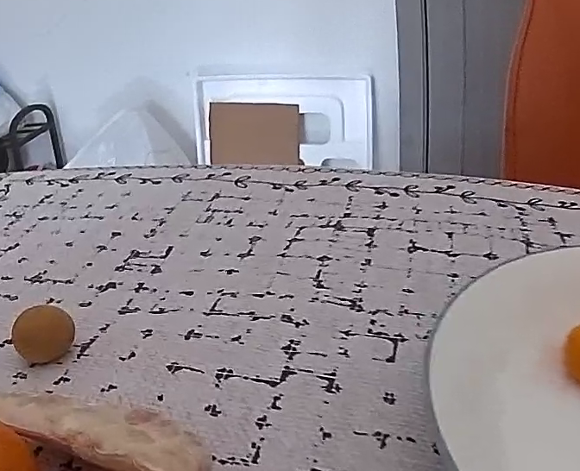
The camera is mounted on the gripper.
**Quick one: depth of the spot at (334, 424)? No need to be exact.**
229 mm

**Estimate depth: the spot at (314, 279). No need to be exact.**
320 mm

**The spot at (223, 367) — depth? No need to be exact.**
256 mm

**What's the range from the camera to the spot at (396, 234)? No need to be exact.**
359 mm

**How far off is the spot at (256, 47) from the spot at (76, 72)? No need to be exact.**
547 mm

**Distance of the spot at (256, 47) from the lens? No need to be exact.**
1648 mm

**Depth of the spot at (14, 108) from the viewer? No need to be exact.**
1787 mm

**please estimate depth for the spot at (76, 72)
No need to be exact.**
1781 mm

